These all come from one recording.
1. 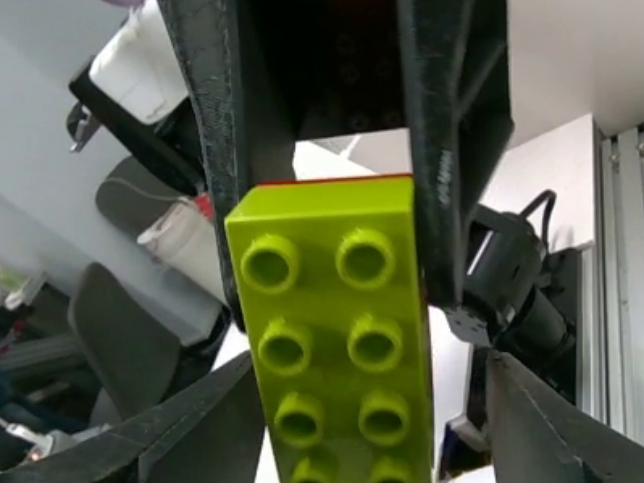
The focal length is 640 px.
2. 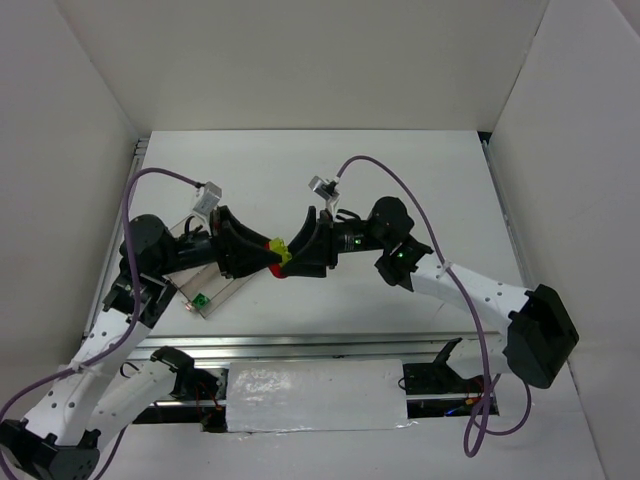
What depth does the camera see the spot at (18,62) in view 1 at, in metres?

2.33 meters

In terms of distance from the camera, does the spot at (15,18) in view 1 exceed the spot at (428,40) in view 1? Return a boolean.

True

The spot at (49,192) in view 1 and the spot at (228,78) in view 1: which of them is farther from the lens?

The spot at (49,192) in view 1

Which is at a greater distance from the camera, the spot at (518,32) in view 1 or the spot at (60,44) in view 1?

The spot at (60,44) in view 1

